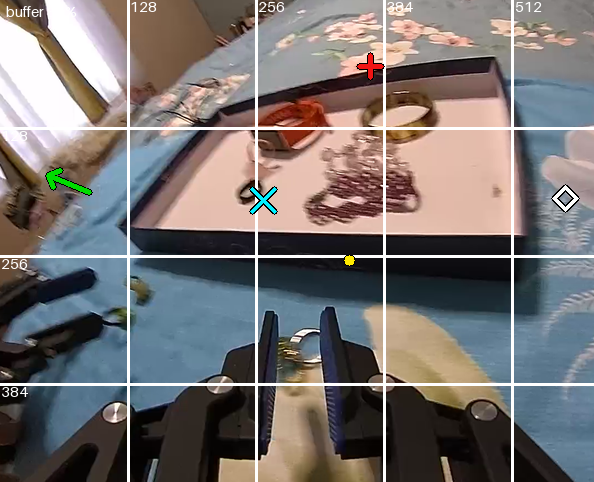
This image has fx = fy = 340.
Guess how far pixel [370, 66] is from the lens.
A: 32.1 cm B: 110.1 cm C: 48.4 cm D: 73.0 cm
C
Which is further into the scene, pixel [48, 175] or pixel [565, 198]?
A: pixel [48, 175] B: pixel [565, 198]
A
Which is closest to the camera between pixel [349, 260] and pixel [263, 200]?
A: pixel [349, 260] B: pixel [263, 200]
A
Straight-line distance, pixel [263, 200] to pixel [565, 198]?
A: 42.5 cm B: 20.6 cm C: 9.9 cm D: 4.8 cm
B
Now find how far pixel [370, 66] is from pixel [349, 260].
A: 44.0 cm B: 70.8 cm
A
